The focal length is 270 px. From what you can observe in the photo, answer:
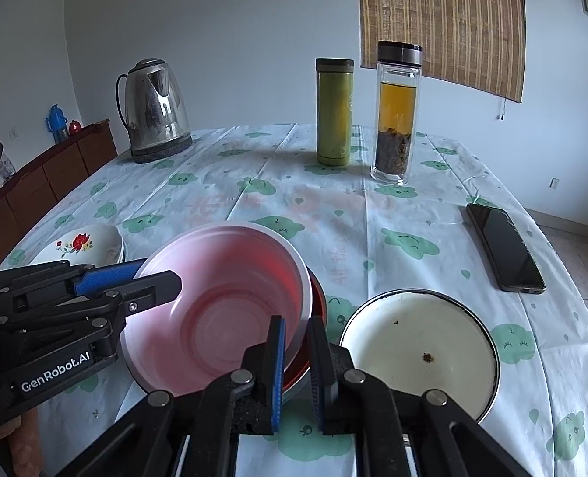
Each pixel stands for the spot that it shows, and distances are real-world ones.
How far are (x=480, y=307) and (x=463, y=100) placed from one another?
1.766 meters

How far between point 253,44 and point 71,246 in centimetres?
169.3

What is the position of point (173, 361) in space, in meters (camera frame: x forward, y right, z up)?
(0.145, -0.077, -0.077)

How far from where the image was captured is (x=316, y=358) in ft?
0.288

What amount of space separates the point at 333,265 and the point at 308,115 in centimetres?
162.2

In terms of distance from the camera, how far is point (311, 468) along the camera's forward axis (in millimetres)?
119

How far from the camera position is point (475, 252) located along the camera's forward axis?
0.264 metres

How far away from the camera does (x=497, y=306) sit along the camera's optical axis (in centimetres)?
20.3

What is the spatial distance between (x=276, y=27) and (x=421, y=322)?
179.7 centimetres

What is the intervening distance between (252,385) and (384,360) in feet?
0.452

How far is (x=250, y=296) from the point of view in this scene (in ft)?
0.614

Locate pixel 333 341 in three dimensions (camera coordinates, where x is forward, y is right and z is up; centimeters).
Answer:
(19.3, 3.0, -7.8)

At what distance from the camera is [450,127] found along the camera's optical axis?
1474mm

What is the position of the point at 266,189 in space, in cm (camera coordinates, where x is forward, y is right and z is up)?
(38.1, -3.9, 7.0)

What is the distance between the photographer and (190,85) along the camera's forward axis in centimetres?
161.2

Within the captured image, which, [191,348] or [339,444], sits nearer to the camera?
[339,444]

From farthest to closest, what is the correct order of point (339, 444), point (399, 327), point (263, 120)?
point (263, 120) > point (399, 327) > point (339, 444)

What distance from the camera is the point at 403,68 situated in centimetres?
29.0

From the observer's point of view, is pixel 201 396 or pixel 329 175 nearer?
pixel 201 396

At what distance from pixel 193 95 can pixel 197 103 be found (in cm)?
7.3

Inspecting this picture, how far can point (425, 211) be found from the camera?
32.9cm

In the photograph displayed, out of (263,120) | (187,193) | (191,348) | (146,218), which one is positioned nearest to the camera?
(191,348)

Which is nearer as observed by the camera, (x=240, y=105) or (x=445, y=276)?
(x=445, y=276)
